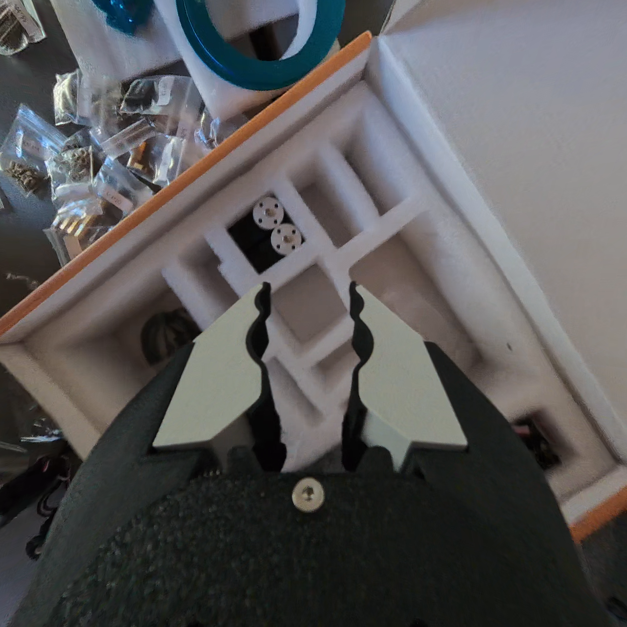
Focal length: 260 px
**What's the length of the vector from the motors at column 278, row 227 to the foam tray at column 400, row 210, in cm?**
8.1 centimetres

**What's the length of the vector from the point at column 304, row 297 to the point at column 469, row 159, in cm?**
14.4 centimetres

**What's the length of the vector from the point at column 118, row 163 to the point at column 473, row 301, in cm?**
30.0 centimetres

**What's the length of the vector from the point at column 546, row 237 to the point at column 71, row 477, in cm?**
43.6 centimetres

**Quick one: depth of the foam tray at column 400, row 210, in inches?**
6.8 inches

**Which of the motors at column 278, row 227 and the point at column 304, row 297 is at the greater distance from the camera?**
the point at column 304, row 297

